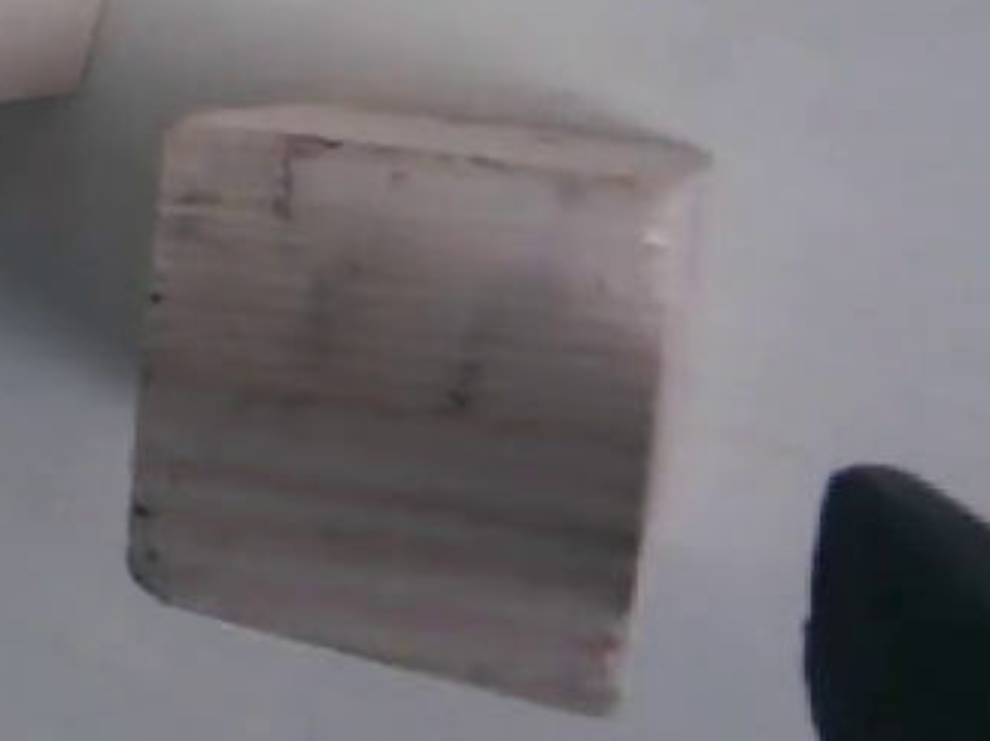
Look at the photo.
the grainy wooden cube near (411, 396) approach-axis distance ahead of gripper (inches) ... 1.0
